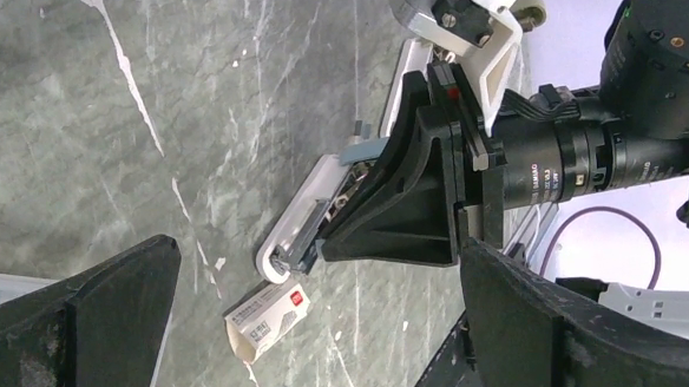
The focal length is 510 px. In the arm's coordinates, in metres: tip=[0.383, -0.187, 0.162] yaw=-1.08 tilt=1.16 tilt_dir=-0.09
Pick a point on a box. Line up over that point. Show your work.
Box: at (270, 312)
Going straight down, the gripper lands at: (81, 217)
Offset right in the picture ≈ 0.113 m
Offset up in the picture ≈ -0.065 m
Picture right, in the arm's axes = (cos(yaw), sin(yaw)) = (cos(-1.08), sin(-1.08)) = (0.471, -0.882)
Picture up, in the arm's axes = (-sin(yaw), cos(yaw)) = (0.882, 0.471)
Move = offset right * picture right + offset up * picture up = 0.113 * (0.471, -0.882) + (-0.065) * (0.882, 0.471) = (-0.004, -0.130) m
Target = tip + move = (0.383, -0.187) + (-0.004, -0.130) = (0.379, -0.317) m
Distance to move = sqrt((-0.004)^2 + (-0.130)^2) = 0.130 m
Lined up already (within 0.02 m)? 0.130 >= 0.02, so no
